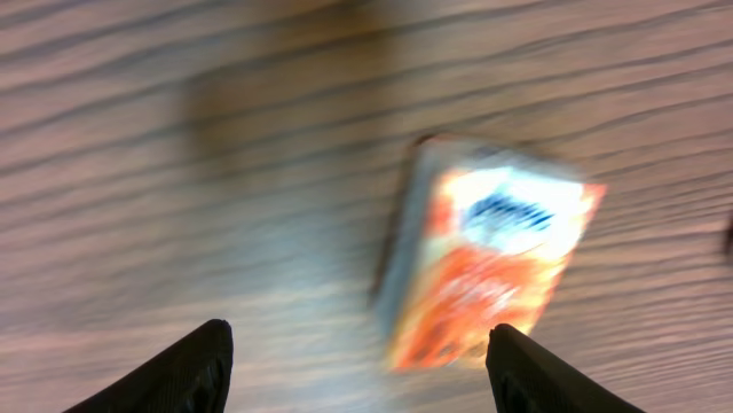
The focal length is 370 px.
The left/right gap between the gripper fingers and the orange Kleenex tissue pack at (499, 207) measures 4.8 cm right.
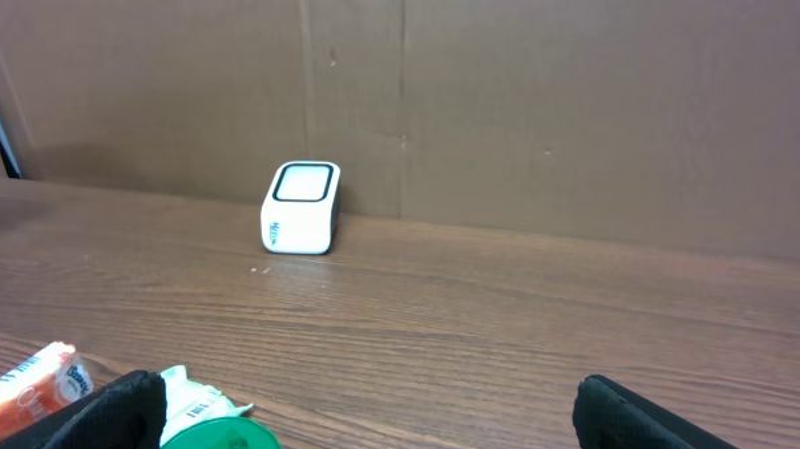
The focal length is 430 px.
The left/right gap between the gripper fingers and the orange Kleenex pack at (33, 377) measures 19.0 cm left.
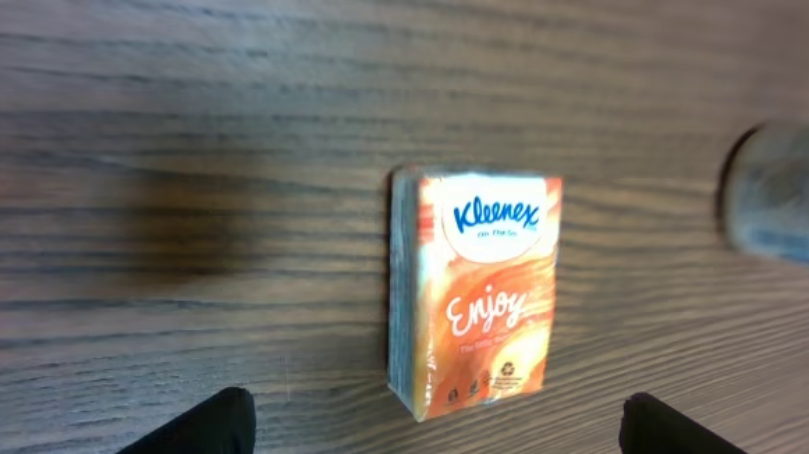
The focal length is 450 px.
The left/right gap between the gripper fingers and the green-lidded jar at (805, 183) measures 15.9 cm right.
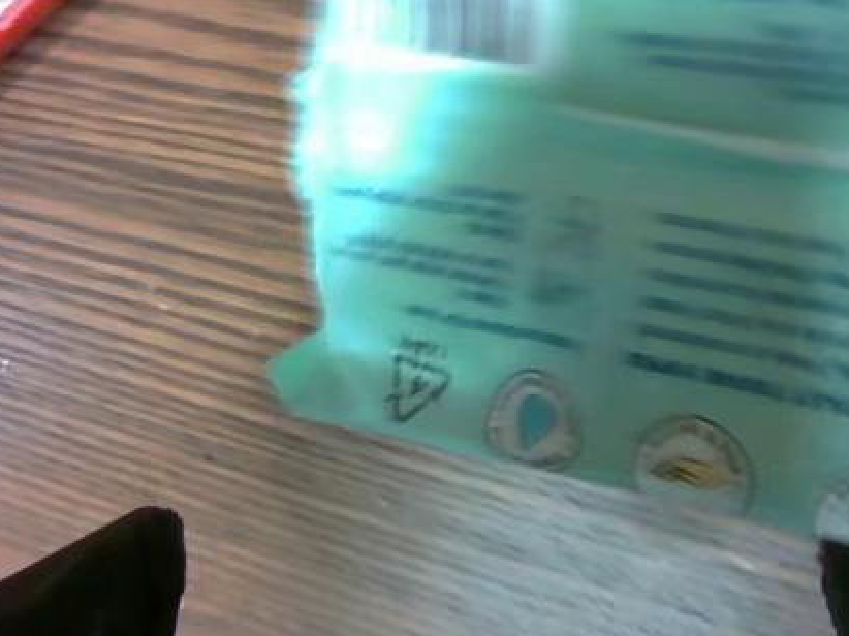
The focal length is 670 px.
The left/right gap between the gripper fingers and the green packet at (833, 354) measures 3.4 cm right.
